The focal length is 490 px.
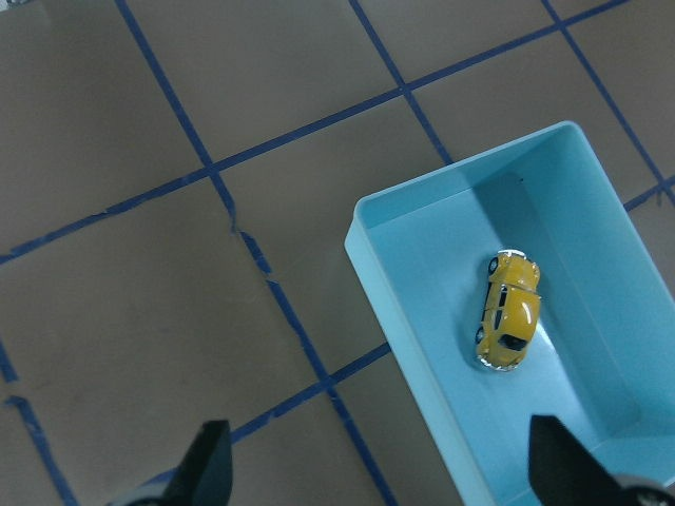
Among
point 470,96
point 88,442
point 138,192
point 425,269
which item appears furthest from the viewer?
point 470,96

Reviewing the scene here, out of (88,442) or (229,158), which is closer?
(88,442)

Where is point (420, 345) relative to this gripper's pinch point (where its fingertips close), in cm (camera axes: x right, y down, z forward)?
(5.0, 1.5, 22.5)

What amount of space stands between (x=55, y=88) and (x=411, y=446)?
1.616 feet

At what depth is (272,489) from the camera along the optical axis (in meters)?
0.437

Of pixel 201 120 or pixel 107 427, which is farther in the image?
pixel 201 120

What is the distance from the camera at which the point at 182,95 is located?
0.500 metres

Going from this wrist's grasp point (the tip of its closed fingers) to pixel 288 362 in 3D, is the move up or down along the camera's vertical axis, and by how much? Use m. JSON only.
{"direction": "down", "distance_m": 0.047}

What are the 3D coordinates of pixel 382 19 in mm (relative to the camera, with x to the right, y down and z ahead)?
(45, -268, 566)

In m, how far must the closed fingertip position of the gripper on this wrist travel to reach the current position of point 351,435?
0.321

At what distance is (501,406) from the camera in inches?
19.27

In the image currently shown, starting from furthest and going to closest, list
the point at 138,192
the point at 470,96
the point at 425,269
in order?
the point at 470,96, the point at 425,269, the point at 138,192

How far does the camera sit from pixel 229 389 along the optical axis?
1.470 feet

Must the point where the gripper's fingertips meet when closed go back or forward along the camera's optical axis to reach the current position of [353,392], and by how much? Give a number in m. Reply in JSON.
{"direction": "forward", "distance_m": 0.308}

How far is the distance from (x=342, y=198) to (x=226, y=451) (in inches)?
15.18

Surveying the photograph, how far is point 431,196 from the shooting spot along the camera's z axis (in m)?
0.494

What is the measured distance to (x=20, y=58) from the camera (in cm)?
47.6

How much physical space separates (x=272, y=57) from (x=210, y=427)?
0.469 m

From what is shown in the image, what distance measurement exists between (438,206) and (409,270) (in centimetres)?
7.9

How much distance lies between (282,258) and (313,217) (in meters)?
0.054

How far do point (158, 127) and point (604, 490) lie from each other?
0.484 meters

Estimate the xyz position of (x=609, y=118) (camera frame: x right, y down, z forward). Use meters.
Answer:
(0.326, -0.161, 0.597)

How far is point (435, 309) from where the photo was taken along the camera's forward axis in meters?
0.499

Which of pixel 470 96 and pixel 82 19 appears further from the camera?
pixel 470 96

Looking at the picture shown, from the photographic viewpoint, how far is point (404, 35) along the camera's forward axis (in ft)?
1.862

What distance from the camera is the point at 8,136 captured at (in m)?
0.458

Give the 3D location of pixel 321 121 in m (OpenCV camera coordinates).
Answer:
(-0.024, -0.137, 0.523)
